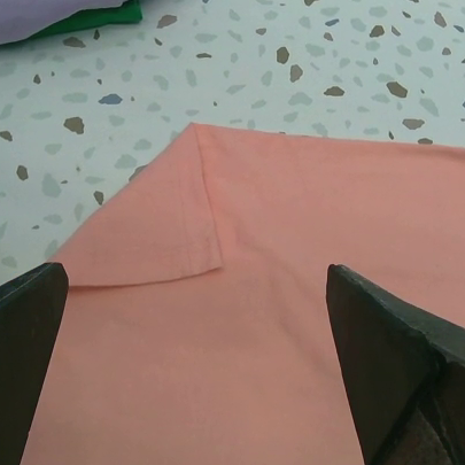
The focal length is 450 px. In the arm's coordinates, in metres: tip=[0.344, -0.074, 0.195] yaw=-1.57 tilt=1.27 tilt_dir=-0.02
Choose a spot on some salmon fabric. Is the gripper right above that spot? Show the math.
Salmon fabric: at (195, 358)
Going straight down, the gripper lands at: (188, 343)
Error right in the picture ≈ 0.005 m
Error up in the picture ≈ -0.010 m
Picture right, in the arm's axes = (cos(yaw), sin(yaw)) = (cos(-1.57), sin(-1.57)) = (0.001, -1.000)
Picture up, in the arm's axes = (-sin(yaw), cos(yaw)) = (1.000, 0.001)
Move = error right × picture right + error up × picture up = 0.005 × (0.001, -1.000) + (-0.010) × (1.000, 0.001) = (-0.010, -0.005) m
Target = tip + move = (0.344, -0.074) + (-0.010, -0.005) = (0.334, -0.079) m
Length of the move = √((-0.010)² + (-0.005)²) = 0.011 m
Lined up (within 0.02 m)? 0.011 < 0.02, so yes
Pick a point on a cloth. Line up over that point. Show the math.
Cloth: at (129, 13)
Going straight down, the gripper lands at: (188, 343)
Error right in the picture ≈ -0.064 m
Error up in the picture ≈ 0.290 m
Picture right, in the arm's axes = (cos(yaw), sin(yaw)) = (cos(-1.57), sin(-1.57)) = (0.001, -1.000)
Picture up, in the arm's axes = (-sin(yaw), cos(yaw)) = (1.000, 0.001)
Move = error right × picture right + error up × picture up = -0.064 × (0.001, -1.000) + 0.290 × (1.000, 0.001) = (0.290, 0.064) m
Target = tip + move = (0.344, -0.074) + (0.290, 0.064) = (0.634, -0.010) m
Length of the move = √(0.290² + 0.064²) = 0.297 m
Lined up already (within 0.02 m)? 0.297 ≥ 0.02, so no
